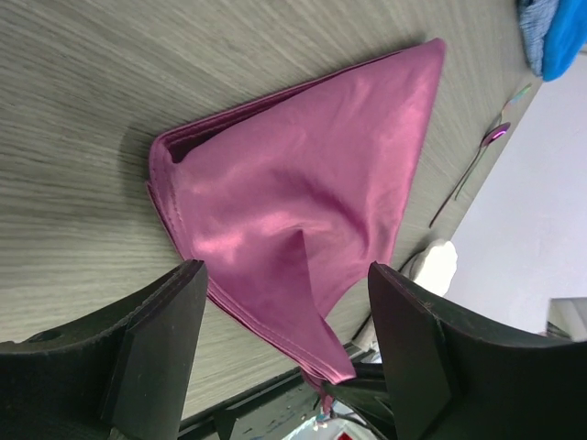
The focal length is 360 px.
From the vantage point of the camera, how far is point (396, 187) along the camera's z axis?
0.311 m

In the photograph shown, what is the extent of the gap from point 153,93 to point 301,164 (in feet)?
0.320

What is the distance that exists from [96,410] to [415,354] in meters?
0.074

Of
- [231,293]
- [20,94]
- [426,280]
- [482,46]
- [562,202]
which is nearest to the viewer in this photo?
[20,94]

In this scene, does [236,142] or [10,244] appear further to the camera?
[236,142]

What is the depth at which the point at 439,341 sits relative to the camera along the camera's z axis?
0.079 metres

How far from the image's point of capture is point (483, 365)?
6.1 cm

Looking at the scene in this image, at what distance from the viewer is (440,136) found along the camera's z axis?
1.349ft

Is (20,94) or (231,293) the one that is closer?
(20,94)

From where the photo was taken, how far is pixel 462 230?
0.822 m

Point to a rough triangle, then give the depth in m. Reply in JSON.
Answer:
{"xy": [303, 183], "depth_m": 0.225}

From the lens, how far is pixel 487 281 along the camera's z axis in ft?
2.594

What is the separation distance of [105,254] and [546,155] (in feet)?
2.873

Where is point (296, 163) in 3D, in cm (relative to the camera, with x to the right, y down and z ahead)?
(0.1, -3.4, 21.0)

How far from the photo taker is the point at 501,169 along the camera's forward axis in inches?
31.29

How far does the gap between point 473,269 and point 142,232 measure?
805mm

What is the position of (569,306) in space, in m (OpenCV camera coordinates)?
(0.160, 0.049, 0.207)

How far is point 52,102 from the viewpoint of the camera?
11.2 cm
